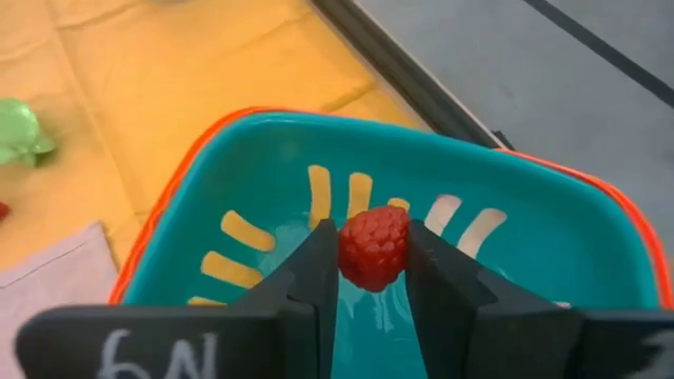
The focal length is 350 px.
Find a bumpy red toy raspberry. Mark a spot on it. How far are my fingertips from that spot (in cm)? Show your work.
Where the fingertips would meet: pixel (368, 247), depth ≈ 10.9 cm
Bumpy red toy raspberry: pixel (373, 233), depth ≈ 10.1 cm
Forward = object depth - fingertip depth = 10.1 - 10.9 = -0.8 cm
Right of the fingertips ≈ 0.1 cm
Down from the fingertips ≈ -0.6 cm
Straight-line distance = √(forward² + right² + down²) = √((-0.8)² + 0.1² + (-0.6)²) = 1.0 cm
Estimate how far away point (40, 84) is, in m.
0.318
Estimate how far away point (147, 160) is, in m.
0.281
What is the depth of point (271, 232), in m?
0.248
